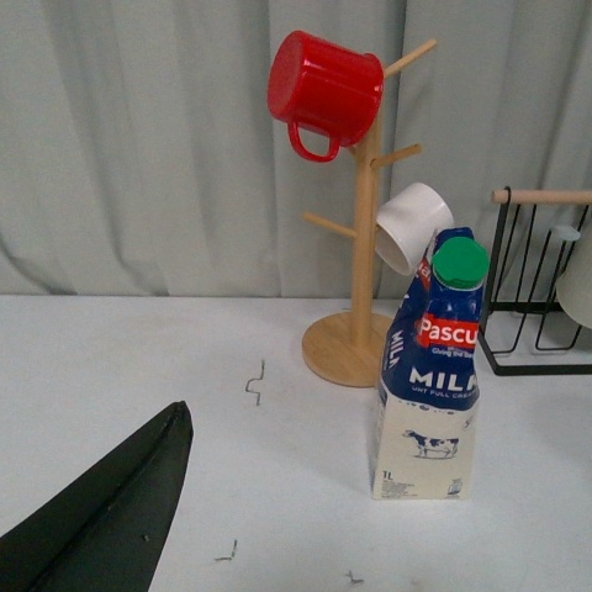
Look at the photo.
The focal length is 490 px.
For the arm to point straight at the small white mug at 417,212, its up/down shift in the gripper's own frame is 9.1 cm down.
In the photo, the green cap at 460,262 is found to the right of the gripper.
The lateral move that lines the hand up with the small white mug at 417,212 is 6.7 cm to the right.
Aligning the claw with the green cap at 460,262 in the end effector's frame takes 6.2 cm to the right and 5.3 cm down.
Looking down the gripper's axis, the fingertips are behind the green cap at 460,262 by 18.3 cm.
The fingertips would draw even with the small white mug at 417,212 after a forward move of 37.3 cm.
